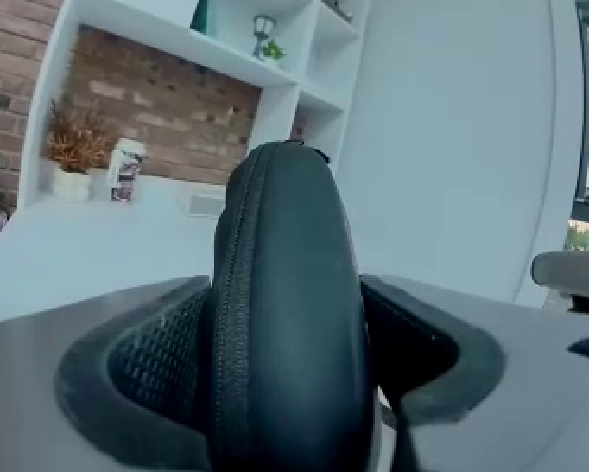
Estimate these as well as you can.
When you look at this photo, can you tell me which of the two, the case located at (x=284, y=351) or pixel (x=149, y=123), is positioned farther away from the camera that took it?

pixel (x=149, y=123)

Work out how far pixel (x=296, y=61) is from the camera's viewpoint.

73.0 cm

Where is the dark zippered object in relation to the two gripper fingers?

It is held between the two gripper fingers.

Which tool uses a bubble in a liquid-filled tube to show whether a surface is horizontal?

A spirit level

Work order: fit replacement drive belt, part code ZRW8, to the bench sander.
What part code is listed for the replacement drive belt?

ZRW8

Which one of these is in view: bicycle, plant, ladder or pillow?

Plant

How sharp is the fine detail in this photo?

The fine detail is soft and slightly blurry.

